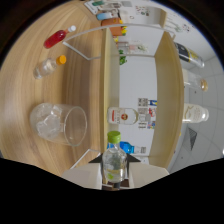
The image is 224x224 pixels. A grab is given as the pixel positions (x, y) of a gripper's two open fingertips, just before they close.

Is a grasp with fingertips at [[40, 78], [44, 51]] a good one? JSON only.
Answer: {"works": false, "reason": "misses"}

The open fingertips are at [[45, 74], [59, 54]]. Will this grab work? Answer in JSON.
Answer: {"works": true}

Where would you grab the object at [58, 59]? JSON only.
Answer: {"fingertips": [[51, 55], [55, 72]]}

